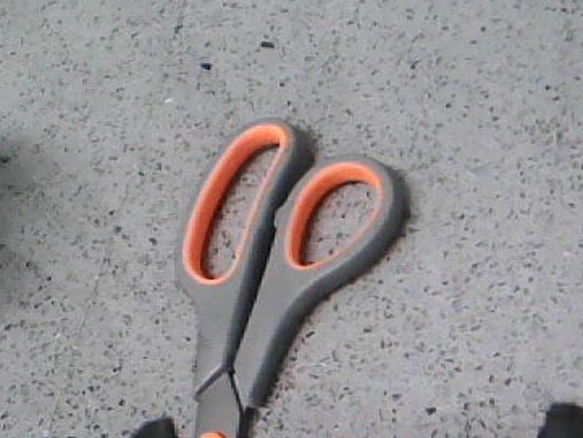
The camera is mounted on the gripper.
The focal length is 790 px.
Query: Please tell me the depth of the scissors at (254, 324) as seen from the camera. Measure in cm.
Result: It's roughly 26.0 cm from the lens.
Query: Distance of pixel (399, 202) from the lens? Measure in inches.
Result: Approximately 10.6 in.
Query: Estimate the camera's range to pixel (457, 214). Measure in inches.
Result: The camera is 10.4 in from pixel (457, 214).
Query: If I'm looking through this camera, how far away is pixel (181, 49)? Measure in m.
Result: About 0.353 m.
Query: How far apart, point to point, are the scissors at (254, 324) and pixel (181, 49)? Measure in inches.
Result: I get 5.8 in.
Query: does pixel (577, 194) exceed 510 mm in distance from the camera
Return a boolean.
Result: false
